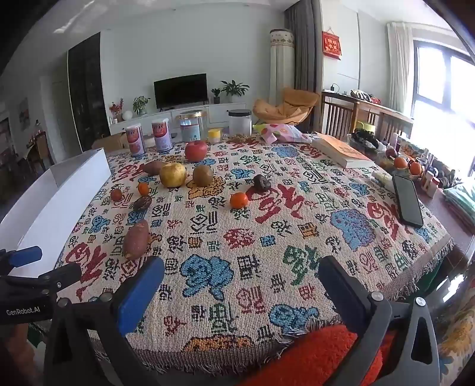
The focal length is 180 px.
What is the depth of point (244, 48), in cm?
211.6
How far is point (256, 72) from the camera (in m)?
2.38
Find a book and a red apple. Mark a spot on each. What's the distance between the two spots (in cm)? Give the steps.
Book: at (340, 152), depth: about 48.3 cm
Red apple: at (196, 149), depth: about 48.4 cm
Offset in the image plane: about 42.7 cm
Depth offset = 48.4 - 48.3 = 0.1 cm
Total distance = sqrt(offset in the image plane^2 + depth offset^2) = sqrt(42.7^2 + 0.1^2) = 42.7 cm
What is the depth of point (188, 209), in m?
0.34
